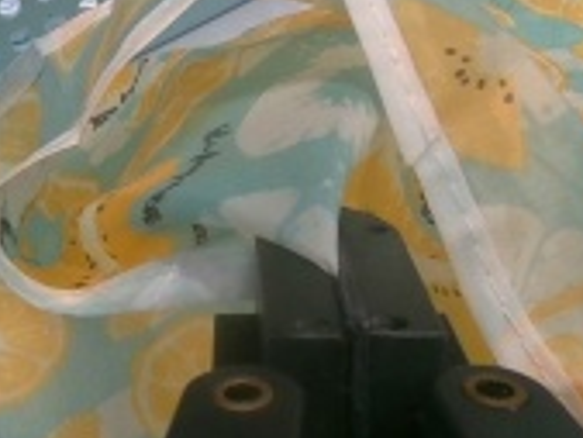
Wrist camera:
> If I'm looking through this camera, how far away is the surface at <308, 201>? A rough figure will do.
11cm
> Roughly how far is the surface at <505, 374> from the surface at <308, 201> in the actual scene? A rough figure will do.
5cm
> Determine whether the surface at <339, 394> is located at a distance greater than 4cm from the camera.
Yes
